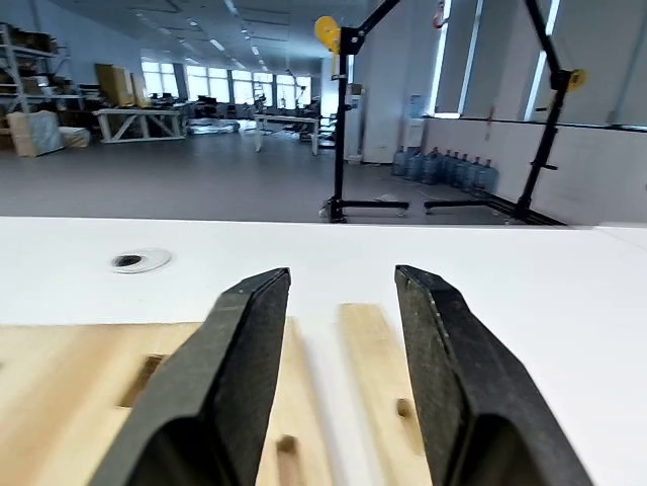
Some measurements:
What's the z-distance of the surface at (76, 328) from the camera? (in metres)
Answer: 0.196 m
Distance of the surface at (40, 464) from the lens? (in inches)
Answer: 4.7 in
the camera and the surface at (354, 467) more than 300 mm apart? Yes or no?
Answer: no
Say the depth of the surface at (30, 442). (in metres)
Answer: 0.129 m
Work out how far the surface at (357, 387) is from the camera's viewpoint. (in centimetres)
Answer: 19.7 cm
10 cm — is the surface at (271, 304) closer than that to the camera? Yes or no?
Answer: yes
